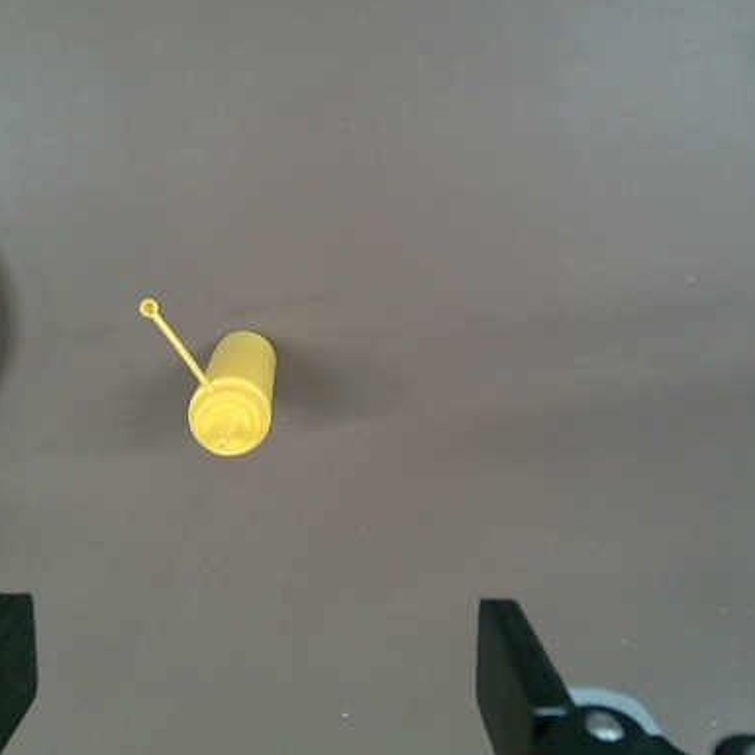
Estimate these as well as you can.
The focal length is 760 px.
To grasp the yellow mustard bottle near (234,393), the jaws have to slide left.
Depth-wise, along the approach, the yellow mustard bottle near (234,393) lies in front of the fingers by 11 in.
